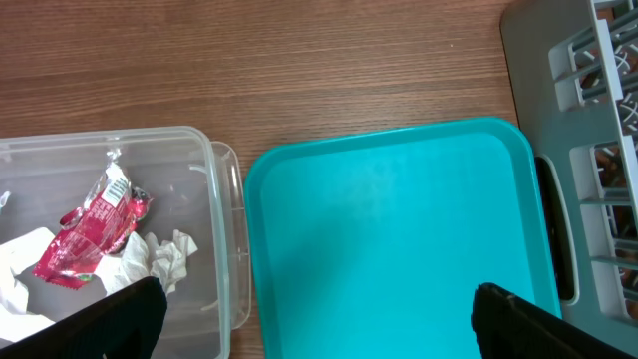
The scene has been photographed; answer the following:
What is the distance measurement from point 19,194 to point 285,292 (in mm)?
287

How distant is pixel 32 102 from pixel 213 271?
10.33 inches

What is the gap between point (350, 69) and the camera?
35.3 cm

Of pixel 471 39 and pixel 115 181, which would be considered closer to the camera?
pixel 115 181

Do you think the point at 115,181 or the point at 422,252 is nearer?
the point at 115,181

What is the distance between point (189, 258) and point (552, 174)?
37.6 cm

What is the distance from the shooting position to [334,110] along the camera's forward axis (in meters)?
0.35

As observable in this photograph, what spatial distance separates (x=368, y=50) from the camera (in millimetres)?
355

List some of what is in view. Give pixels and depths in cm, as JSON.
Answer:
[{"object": "red wrapper", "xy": [95, 219], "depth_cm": 29.9}]

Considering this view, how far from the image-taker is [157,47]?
346 millimetres

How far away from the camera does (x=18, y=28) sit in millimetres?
342

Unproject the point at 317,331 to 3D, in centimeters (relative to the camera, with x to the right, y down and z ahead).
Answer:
(-0.2, 15.6, 33.3)

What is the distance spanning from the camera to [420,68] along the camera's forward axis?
35.6 cm

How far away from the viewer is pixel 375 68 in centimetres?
35.4

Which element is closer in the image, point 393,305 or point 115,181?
point 115,181

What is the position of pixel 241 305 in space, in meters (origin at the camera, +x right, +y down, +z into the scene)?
(-0.079, 0.127, 0.328)

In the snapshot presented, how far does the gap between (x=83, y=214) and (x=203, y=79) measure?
0.583 ft

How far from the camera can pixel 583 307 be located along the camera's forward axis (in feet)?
1.00
